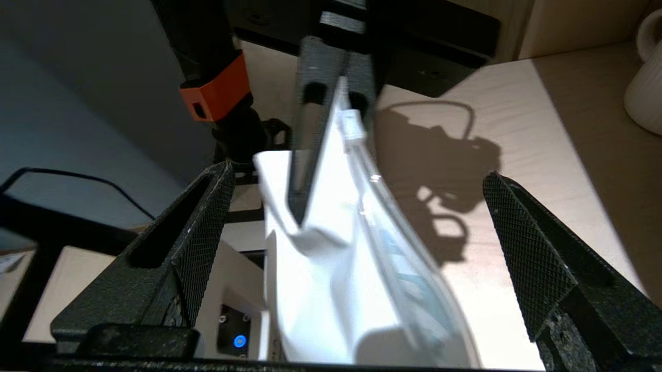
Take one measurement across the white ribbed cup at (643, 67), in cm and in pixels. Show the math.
Physical size ≈ 11.2 cm
Edges: (643, 21), (643, 126)
Size in the image = 126 - 21 = 105 px
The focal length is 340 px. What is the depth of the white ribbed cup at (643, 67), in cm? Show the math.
Depth = focal length * physical size / size in the image = 340 * 11.2 / 105 = 36.3 cm
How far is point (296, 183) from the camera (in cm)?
12.8
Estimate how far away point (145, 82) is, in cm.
85.7
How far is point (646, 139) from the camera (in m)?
0.34
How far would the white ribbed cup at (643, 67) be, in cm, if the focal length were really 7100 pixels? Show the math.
Depth = focal length * physical size / size in the image = 7100 * 11.2 / 105 = 757.3 cm
